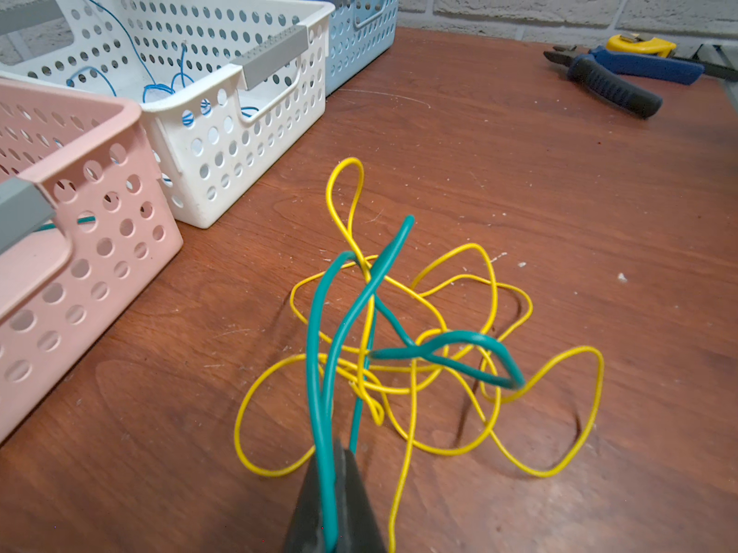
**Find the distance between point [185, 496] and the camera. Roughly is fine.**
5 inches

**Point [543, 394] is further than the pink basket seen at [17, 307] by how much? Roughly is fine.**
2 inches

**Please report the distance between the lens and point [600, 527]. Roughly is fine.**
5 inches

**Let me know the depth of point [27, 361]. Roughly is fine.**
5 inches

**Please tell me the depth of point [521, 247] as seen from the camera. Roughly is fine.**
8 inches

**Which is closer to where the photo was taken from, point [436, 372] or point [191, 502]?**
point [191, 502]

